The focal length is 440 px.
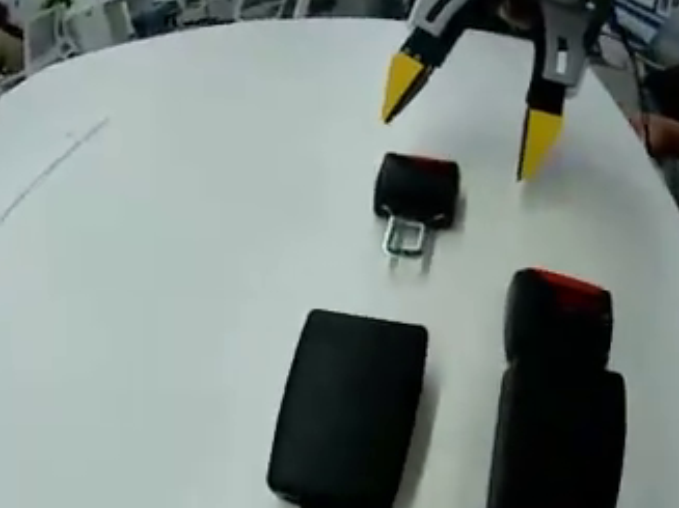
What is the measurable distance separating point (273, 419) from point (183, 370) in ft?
0.170

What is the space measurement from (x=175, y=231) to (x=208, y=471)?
159 millimetres

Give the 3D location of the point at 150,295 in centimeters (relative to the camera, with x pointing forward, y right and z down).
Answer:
(22.8, -10.4, 2.0)

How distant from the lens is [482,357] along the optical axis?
194mm

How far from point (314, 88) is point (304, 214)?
0.676 feet

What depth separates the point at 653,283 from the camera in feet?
0.753

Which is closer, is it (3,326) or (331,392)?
(331,392)

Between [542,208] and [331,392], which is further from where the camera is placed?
[542,208]

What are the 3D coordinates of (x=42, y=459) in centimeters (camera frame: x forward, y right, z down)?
(15.7, -14.2, 9.0)

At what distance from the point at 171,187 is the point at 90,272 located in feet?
0.291

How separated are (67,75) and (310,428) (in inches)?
30.19

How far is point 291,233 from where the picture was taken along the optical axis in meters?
0.258

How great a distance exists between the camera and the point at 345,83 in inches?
16.73

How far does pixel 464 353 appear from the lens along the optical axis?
0.643ft

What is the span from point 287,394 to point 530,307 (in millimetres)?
112

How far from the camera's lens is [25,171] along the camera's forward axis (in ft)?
1.205

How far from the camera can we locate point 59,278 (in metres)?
0.244

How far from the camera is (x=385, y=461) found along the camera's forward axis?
13.7 cm

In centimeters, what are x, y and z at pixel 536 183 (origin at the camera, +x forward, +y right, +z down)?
(29.6, 14.2, -5.7)

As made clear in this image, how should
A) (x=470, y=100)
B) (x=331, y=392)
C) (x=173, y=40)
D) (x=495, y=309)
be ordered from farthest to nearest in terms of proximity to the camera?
(x=173, y=40) → (x=470, y=100) → (x=495, y=309) → (x=331, y=392)

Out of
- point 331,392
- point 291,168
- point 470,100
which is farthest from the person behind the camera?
point 470,100

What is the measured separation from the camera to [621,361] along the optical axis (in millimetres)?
190

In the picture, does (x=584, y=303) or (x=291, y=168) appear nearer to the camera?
(x=584, y=303)
